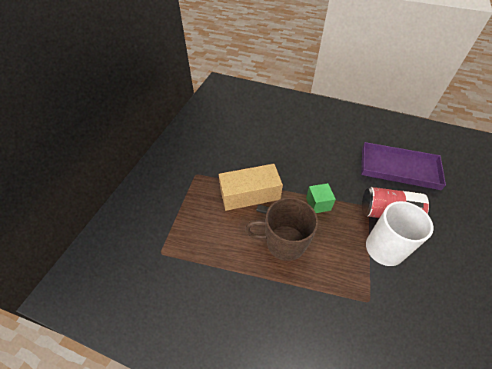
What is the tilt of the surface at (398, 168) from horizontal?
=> ~0 deg
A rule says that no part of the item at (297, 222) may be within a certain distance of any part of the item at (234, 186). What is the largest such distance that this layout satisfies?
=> ~0.063 m
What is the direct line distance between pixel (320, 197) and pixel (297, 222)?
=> ~0.078 m
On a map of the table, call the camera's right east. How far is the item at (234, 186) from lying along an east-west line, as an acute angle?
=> ~13 deg
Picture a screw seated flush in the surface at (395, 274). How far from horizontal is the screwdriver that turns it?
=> ~90 deg
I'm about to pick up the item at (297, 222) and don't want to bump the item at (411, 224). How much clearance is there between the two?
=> ~0.118 m
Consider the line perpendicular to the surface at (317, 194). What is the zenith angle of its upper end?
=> ~1 deg
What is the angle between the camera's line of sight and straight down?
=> ~38 deg
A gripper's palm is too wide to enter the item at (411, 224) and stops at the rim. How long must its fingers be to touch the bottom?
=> ~0.108 m
